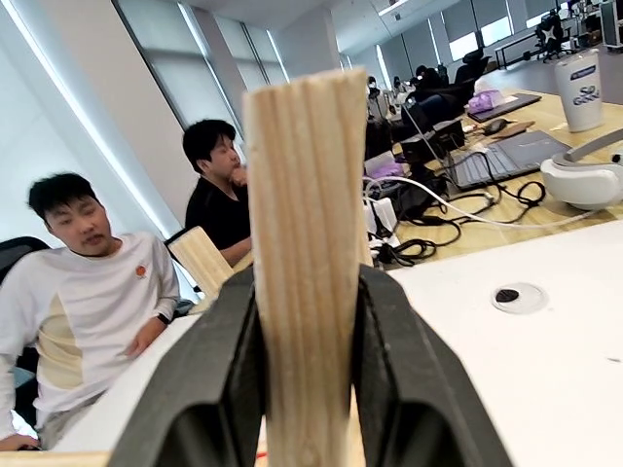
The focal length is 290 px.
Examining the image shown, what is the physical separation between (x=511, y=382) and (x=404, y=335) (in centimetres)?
28.9

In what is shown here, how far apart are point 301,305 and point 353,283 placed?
1.3 centimetres

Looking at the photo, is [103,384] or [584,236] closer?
[584,236]

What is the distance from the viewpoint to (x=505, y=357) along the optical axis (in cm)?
29.8

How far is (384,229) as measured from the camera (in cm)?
61.1

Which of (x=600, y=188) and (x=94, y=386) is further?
(x=94, y=386)

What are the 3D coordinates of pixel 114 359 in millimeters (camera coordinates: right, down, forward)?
(-620, 341, 933)

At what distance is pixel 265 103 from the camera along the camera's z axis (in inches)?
2.44

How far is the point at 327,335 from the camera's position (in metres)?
0.07

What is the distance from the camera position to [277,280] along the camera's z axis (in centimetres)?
6.8

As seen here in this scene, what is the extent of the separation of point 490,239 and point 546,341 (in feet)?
0.80

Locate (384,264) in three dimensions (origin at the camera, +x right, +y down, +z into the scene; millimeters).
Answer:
(140, 25, 560)

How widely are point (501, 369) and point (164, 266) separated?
1.14 metres

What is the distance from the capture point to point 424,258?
52.9 centimetres

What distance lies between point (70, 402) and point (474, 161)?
1.35 m

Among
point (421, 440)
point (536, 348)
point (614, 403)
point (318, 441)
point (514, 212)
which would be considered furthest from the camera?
point (514, 212)

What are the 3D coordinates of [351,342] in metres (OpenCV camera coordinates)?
(0.010, 0.022, 0.072)

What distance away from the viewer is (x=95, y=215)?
0.91 meters

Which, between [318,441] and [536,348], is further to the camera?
[536,348]

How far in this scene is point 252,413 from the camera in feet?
0.22

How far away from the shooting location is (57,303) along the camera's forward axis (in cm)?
88.4

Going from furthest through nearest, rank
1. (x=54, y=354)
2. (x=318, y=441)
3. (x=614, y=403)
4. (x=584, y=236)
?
1. (x=54, y=354)
2. (x=584, y=236)
3. (x=614, y=403)
4. (x=318, y=441)

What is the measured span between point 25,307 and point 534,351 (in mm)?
1210
